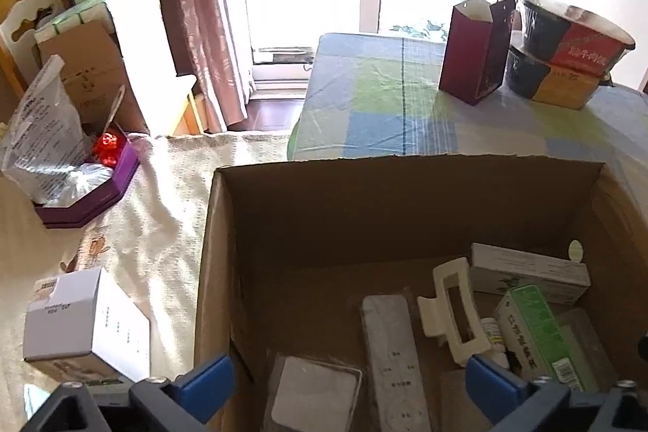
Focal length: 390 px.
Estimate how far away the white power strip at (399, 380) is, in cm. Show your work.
Actual span ≈ 3.9 cm
Edge pixels: (372, 385), (422, 376)
Span in the image = √((422 - 372)² + (385 - 376)²) = 51 px
Distance from the camera = focal length × actual span / span in the image = 390 × 3.9 / 51 = 29.8 cm
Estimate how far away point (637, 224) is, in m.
0.250
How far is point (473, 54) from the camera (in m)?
0.459
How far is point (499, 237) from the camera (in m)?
0.350
